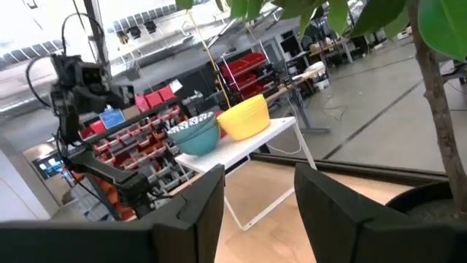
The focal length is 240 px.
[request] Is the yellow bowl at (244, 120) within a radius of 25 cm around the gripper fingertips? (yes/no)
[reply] no
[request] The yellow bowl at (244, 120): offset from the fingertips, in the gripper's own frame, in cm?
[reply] right by 0.8 cm / down by 9.5 cm / forward by 37.8 cm
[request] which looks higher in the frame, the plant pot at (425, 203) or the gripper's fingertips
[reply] the gripper's fingertips
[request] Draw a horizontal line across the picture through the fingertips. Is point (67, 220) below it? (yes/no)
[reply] yes
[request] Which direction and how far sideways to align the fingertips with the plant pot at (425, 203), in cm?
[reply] right by 16.0 cm
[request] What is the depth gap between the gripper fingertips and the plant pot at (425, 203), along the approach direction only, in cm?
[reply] about 7.8 cm
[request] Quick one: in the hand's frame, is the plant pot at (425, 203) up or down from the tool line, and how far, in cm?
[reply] down by 7.7 cm
